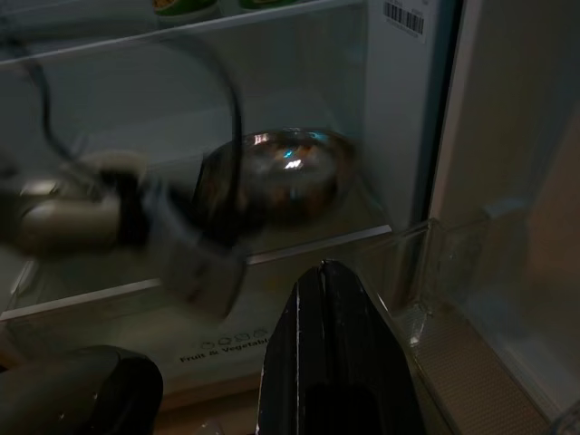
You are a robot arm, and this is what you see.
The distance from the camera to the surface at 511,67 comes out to 177 millimetres.
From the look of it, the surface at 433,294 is 284 millimetres from the camera.
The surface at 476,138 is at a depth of 201 millimetres.
